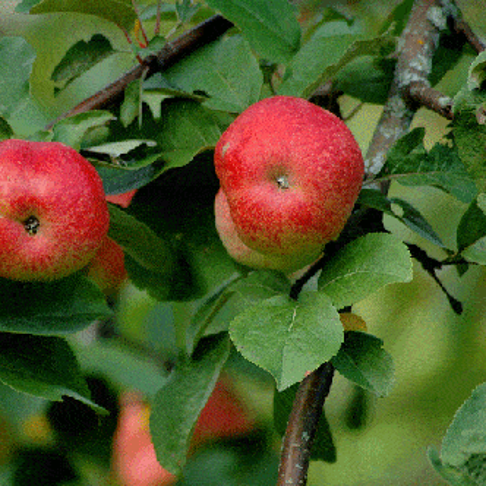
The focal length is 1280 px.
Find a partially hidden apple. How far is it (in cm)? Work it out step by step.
Location: (289, 176)
Opposite edges: (277, 97), (305, 258)
Apparent size = √((305 − 277)² + (258 − 97)²) = 163 px
Actual size ≈ 7.4 cm
Distance from the camera = focal length × actual size ÷ apparent size = 1280 × 7.4 ÷ 163 = 58.1 cm
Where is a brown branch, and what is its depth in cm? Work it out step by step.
Location: (154, 65)
Opposite edges: (47, 129), (226, 19)
Apparent size = √((226 − 47)² + (129 − 19)²) = 210 px
Actual size ≈ 11.2 cm
Distance from the camera = focal length × actual size ÷ apparent size = 1280 × 11.2 ÷ 210 = 68.3 cm
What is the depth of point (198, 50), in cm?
68.6
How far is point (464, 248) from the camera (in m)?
0.62
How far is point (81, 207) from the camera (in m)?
0.57
